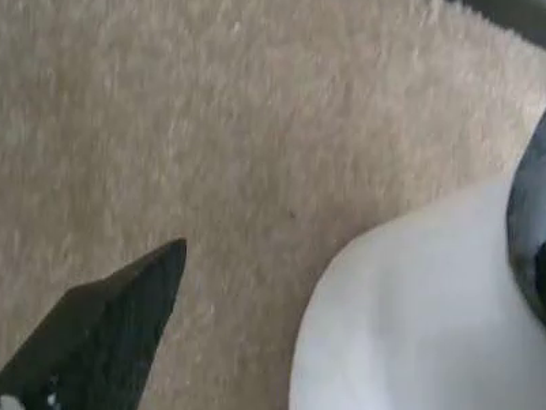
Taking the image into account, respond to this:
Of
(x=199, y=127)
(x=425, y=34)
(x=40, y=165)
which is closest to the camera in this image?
(x=40, y=165)

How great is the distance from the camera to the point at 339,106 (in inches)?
14.56

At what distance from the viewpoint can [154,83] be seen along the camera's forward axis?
29.3cm

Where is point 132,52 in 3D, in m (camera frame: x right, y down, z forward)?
(-0.085, -0.070, 0.289)

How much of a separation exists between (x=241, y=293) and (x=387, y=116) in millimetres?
191

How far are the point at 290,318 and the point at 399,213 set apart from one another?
0.14 metres

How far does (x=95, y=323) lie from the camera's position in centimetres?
8.7

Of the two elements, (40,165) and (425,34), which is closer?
(40,165)

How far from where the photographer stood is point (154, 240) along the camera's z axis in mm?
277

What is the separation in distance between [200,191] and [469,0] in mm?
350

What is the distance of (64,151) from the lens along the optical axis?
0.854ft

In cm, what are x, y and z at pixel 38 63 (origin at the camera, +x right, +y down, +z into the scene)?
(-12.6, -5.7, 26.2)

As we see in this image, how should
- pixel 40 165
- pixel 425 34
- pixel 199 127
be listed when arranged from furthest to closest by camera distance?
pixel 425 34 → pixel 199 127 → pixel 40 165

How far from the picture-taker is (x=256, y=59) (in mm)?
335

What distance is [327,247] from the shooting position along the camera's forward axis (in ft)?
1.12

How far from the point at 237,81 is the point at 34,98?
0.12 meters

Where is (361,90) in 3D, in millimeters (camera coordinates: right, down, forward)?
(79, -75, 386)

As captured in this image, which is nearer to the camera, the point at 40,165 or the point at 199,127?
the point at 40,165

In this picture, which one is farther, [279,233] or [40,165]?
[279,233]

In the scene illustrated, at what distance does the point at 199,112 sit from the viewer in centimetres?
30.5

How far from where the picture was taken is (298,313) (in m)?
0.32

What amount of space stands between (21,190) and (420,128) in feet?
1.07

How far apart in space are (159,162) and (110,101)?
0.123ft
